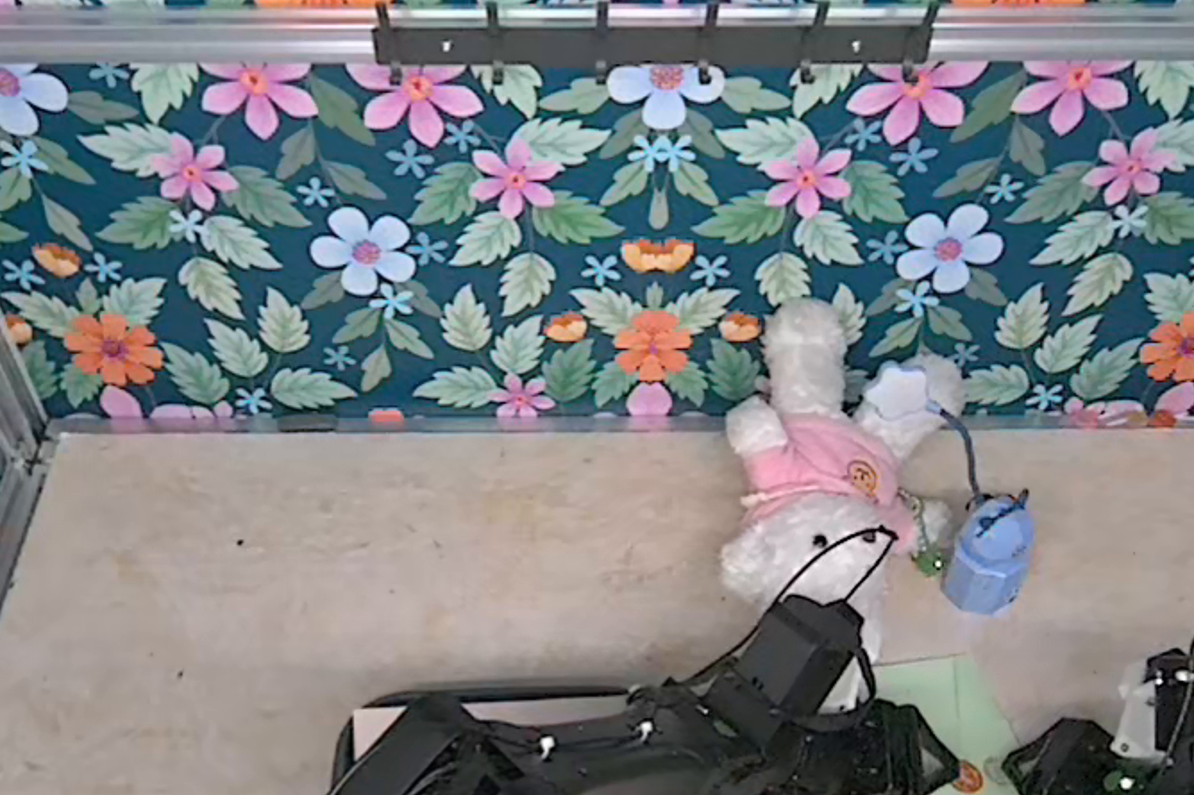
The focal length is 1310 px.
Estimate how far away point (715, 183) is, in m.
1.071
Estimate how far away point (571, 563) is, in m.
1.121
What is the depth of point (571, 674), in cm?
106.6
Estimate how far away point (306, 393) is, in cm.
123.9
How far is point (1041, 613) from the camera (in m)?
1.099
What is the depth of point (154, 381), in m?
1.224
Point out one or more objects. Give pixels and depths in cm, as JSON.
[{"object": "blue faceted toy figure", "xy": [996, 535], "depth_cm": 103.2}]
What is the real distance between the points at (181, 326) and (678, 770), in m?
0.694
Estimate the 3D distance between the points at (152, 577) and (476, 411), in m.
0.334
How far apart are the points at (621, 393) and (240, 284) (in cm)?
36.0
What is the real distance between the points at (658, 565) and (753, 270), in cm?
26.9
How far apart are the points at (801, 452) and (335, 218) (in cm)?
43.5
